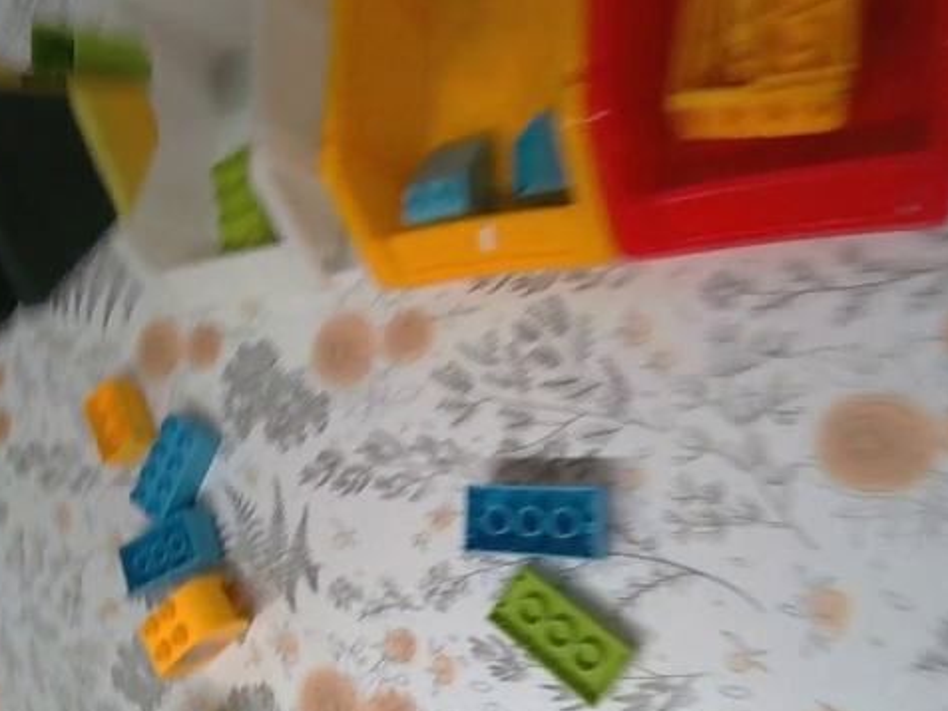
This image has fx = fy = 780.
1. In this picture, how far from the camera is the yellow-orange bin near 437,70?
15.9 in
2. Judging by the image, how wide do you think the light blue brick near 184,451 is?
1.4 in
3. Determine the physical width of the lime green brick near 532,614.
1.2 in
4. Find the distance between the light blue brick near 184,451 and the camera.
18.1 in
